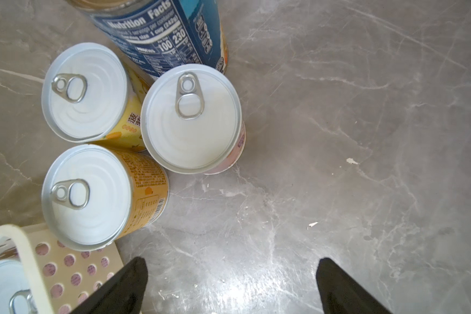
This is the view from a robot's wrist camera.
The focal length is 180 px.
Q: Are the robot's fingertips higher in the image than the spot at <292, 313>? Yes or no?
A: Yes.
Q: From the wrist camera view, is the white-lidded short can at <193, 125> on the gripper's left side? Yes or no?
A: yes
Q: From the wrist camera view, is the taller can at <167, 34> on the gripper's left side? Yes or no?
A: yes
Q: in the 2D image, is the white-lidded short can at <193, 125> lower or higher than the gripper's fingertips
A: The white-lidded short can at <193, 125> is higher in the 2D image.
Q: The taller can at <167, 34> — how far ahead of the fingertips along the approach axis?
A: The taller can at <167, 34>: 6.9 cm.
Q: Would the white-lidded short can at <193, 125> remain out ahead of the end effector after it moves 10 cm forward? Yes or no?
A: no
